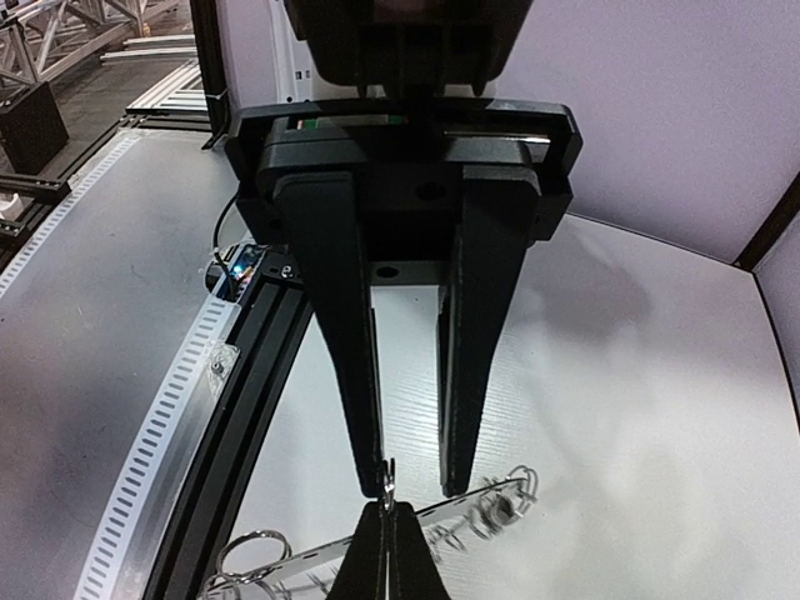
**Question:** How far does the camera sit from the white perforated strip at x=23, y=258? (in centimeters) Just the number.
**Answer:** 48.8

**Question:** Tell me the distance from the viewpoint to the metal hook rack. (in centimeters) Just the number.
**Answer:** 35.1

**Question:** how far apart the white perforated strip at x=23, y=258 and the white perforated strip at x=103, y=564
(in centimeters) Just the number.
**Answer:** 47.6

